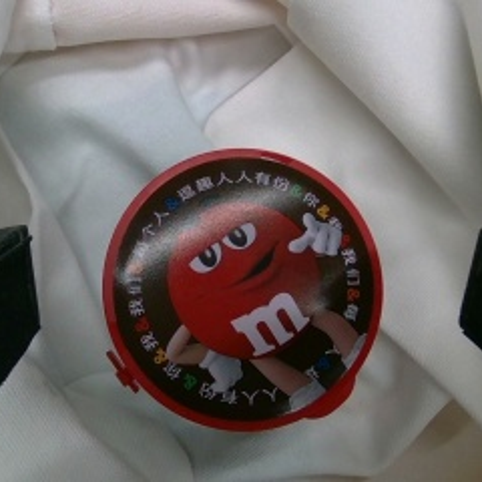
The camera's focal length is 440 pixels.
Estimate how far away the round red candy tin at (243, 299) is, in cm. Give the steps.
Real size ≈ 6.2 cm
Edge pixels: (243, 149), (243, 428)
Size in the image = 428 - 149 = 279 px
Distance = focal length * real size / size in the image = 440 * 6.2 / 279 = 9.8 cm
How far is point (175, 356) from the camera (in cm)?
9.3
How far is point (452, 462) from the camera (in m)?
0.157
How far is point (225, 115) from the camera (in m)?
0.182
